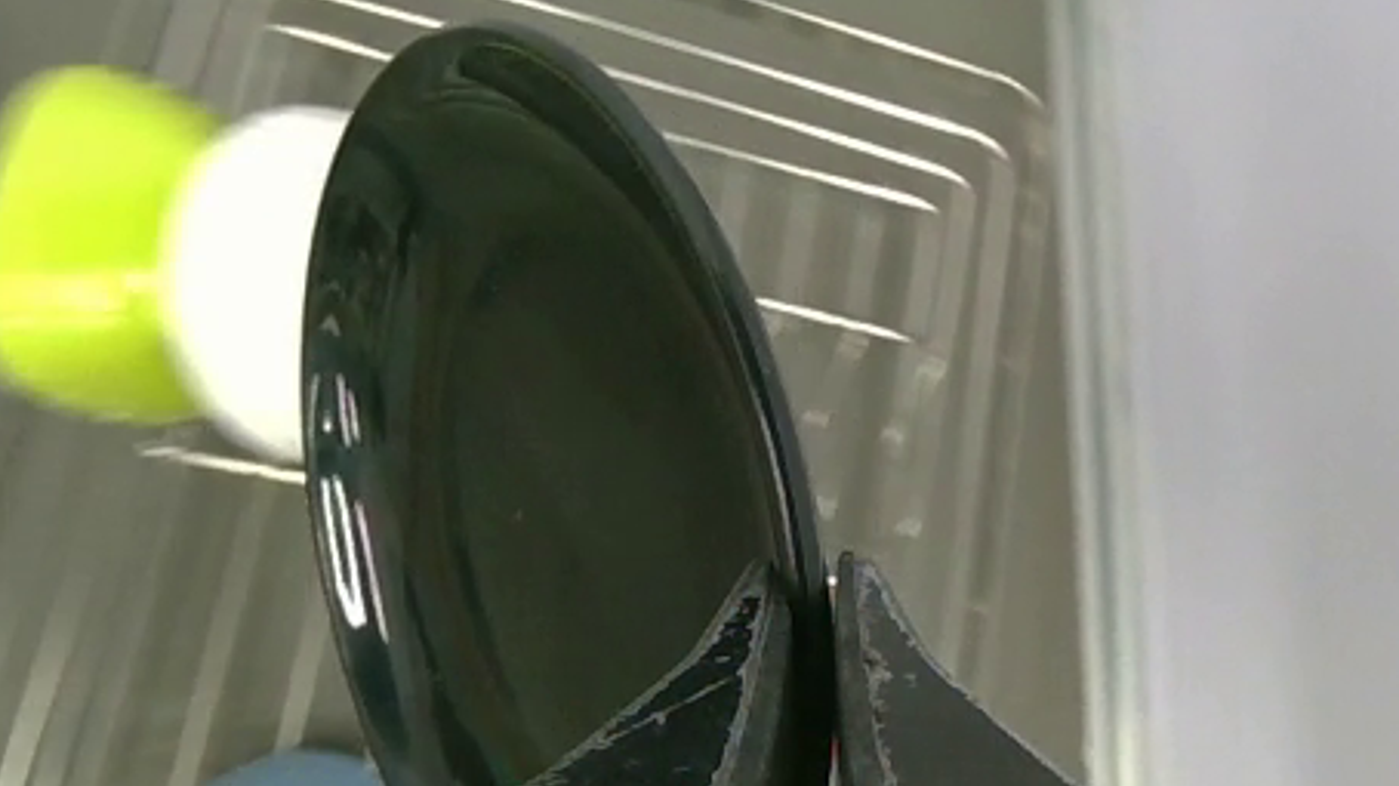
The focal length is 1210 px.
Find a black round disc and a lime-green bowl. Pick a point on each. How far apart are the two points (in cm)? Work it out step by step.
Black round disc: pixel (556, 454), depth ≈ 19.4 cm
Lime-green bowl: pixel (90, 149), depth ≈ 32.8 cm
Difference in the image plane ≈ 18.0 cm
Depth difference = 32.8 − 19.4 = 13.4 cm
Distance = √(difference in the image plane² + depth difference²) = √(18.0² + 13.4²) = 22.4 cm
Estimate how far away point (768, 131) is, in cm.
54.1
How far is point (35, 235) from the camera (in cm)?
32.1
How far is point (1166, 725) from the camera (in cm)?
55.7
